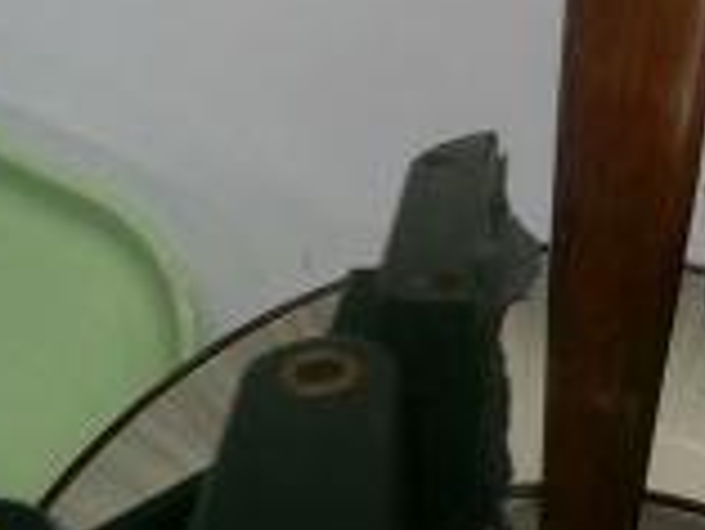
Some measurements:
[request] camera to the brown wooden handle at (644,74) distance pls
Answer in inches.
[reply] 2.8
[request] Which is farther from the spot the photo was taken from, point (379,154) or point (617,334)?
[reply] point (379,154)
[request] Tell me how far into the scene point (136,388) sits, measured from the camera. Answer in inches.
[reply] 7.3
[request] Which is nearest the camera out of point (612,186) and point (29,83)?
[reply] point (612,186)
